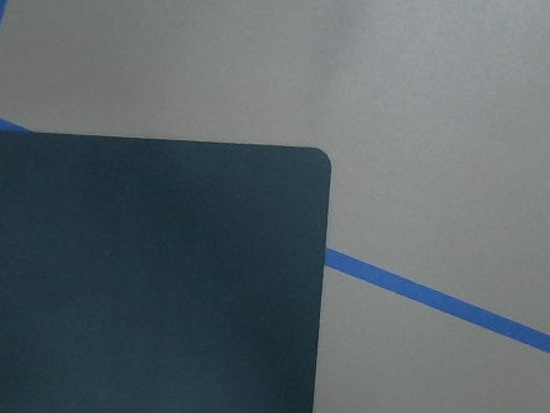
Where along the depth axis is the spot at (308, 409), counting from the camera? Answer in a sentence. The spot at (308, 409) has a depth from the camera of 33.7 centimeters.
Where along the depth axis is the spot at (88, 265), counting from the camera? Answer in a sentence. The spot at (88, 265) has a depth from the camera of 31.7 centimeters.
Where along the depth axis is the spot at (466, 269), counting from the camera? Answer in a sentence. The spot at (466, 269) has a depth from the camera of 33.2 centimeters.
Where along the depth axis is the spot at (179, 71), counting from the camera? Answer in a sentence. The spot at (179, 71) has a depth from the camera of 30.5 centimeters.
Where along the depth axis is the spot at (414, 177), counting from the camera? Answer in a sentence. The spot at (414, 177) has a depth from the camera of 32.2 centimeters.
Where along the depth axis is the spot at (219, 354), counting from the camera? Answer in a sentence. The spot at (219, 354) has a depth from the camera of 32.9 centimeters.
